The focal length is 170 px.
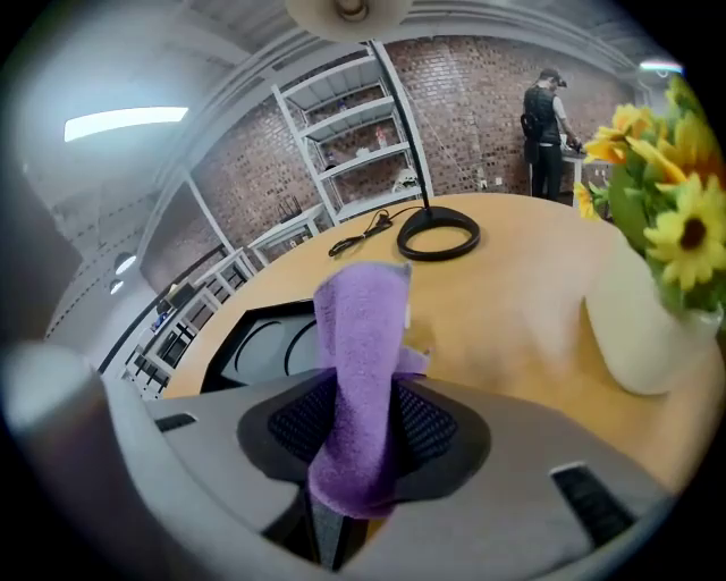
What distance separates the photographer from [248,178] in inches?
76.40

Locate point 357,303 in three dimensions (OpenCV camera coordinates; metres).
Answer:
(-0.004, 0.010, 0.100)

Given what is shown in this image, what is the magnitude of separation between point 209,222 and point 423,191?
3.552 metres

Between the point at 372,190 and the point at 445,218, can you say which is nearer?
the point at 445,218

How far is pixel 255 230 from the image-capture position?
7.932 feet

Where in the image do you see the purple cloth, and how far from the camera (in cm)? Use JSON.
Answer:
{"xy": [361, 342], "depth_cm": 9.5}

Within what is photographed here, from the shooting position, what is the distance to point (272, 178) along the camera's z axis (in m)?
1.945

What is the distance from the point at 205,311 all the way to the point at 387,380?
10.623ft

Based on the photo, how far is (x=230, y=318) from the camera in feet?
1.139

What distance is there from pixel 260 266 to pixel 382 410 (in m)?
3.345

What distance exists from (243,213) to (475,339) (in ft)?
10.391

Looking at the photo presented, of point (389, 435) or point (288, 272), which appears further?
point (288, 272)

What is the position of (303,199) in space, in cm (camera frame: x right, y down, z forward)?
(-82.3, -118.3, 209.6)

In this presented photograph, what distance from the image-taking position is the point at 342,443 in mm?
81

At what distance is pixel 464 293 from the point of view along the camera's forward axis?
17.3 centimetres

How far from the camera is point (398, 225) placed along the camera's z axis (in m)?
0.400

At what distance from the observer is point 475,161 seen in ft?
5.113

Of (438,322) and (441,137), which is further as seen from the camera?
(441,137)
